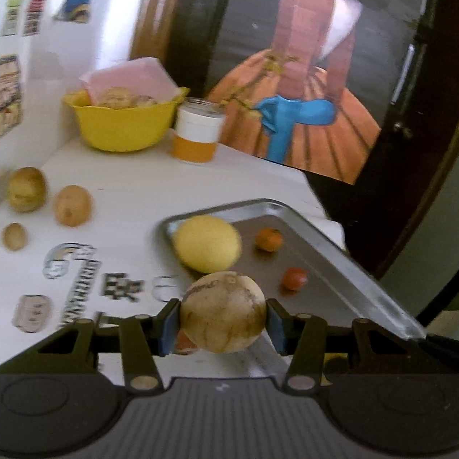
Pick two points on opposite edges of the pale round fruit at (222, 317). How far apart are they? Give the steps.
True size ≈ 4.4 cm
Edges: (220, 272), (225, 352)
Apparent size = √((225 - 220)² + (352 - 272)²) = 80 px
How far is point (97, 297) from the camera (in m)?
0.208
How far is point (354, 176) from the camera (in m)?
0.864
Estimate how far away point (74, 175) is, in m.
0.342
